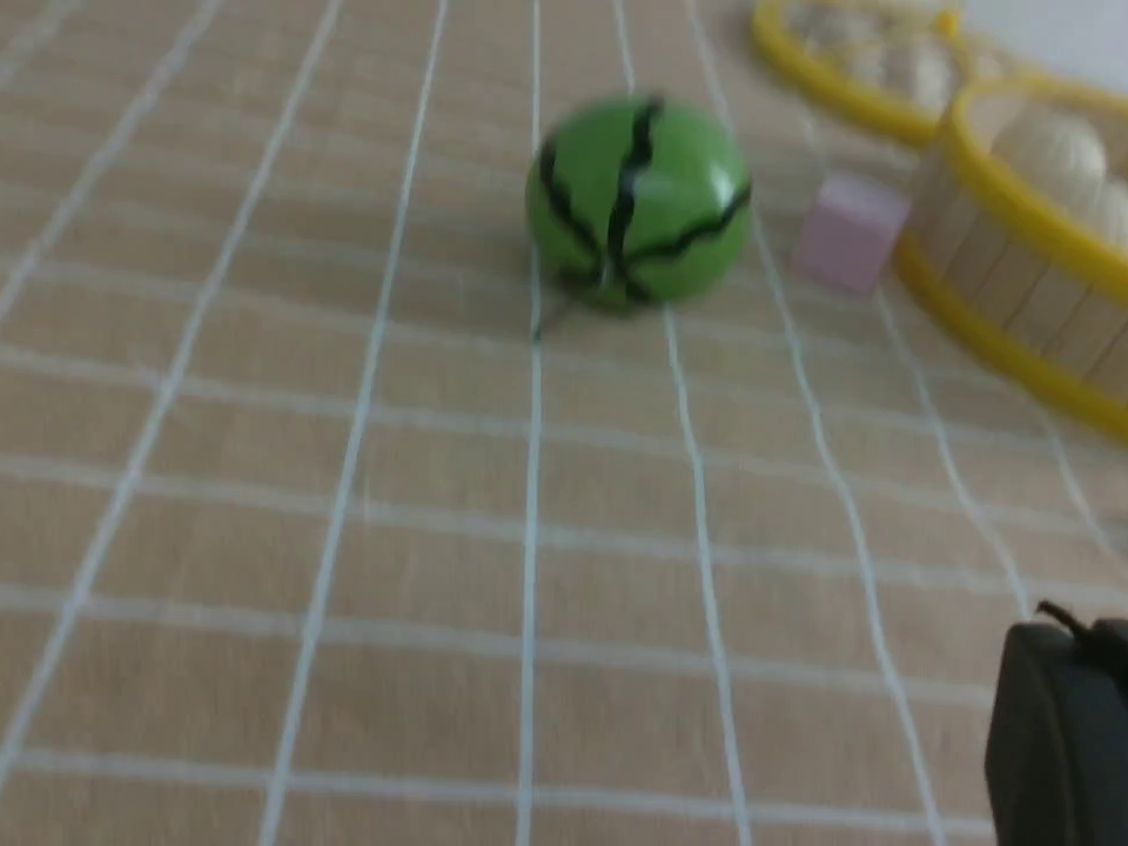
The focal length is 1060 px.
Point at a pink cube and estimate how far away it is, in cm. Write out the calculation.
Position in the image: (854, 225)
Edges: (828, 286), (871, 181)
Span in pixels = √((871 - 828)² + (286 - 181)²) = 113 px
Real span ≈ 4.7 cm
Depth = focal length · real span / span in pixels = 1060 · 4.7 / 113 = 44.1 cm
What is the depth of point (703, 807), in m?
0.229
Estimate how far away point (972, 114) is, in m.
0.487
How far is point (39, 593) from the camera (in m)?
0.220
